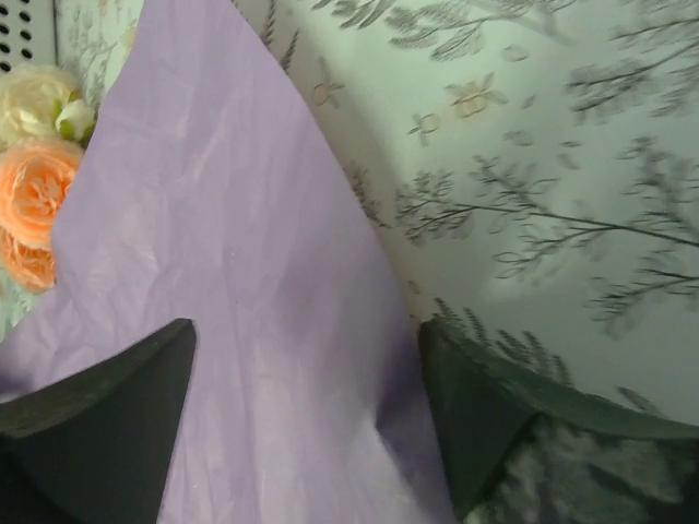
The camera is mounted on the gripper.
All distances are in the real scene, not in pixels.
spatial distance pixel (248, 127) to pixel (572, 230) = 12.7 cm
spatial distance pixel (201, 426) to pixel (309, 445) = 6.3 cm
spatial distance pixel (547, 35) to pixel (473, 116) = 2.7 cm
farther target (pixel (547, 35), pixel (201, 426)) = Pixel (201, 426)
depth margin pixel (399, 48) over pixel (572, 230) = 3.2 cm
